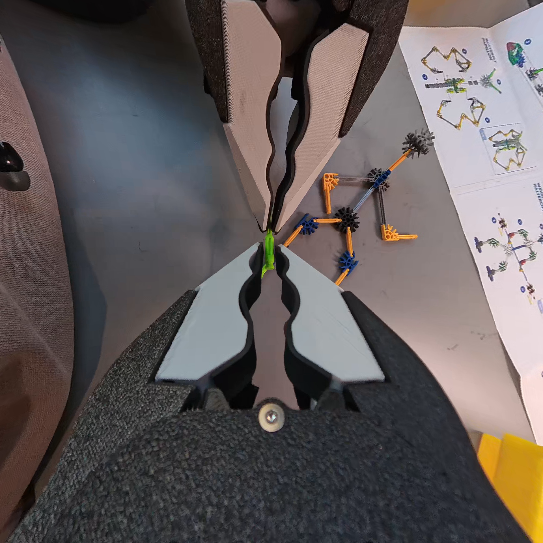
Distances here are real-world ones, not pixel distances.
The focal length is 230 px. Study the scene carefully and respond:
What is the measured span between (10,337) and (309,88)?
0.542 feet

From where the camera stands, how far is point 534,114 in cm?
26.9

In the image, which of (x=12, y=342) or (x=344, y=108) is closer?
(x=12, y=342)

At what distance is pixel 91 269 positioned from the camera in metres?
0.15

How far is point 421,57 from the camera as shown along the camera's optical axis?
245mm

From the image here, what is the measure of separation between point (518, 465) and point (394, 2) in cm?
28.5

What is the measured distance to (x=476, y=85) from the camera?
0.26 meters

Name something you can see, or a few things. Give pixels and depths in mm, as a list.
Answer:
- green rod [269, 249]: 144 mm
- printed instruction sheet [499, 176]: 250 mm
- flat rod-and-connector model [346, 219]: 194 mm

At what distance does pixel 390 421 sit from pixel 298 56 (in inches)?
6.57

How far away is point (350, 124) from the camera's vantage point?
0.12 m

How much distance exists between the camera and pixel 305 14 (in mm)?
108

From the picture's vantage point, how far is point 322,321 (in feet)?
0.27

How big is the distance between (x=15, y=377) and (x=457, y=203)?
346 millimetres

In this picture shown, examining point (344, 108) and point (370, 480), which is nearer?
point (370, 480)

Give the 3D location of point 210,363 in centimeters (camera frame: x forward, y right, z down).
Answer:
(6.8, -1.8, 2.7)

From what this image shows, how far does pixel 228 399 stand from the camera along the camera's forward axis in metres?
0.07

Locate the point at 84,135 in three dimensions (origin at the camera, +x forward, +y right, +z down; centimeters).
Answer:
(15.8, -12.9, -9.4)

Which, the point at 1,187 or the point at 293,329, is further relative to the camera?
the point at 1,187
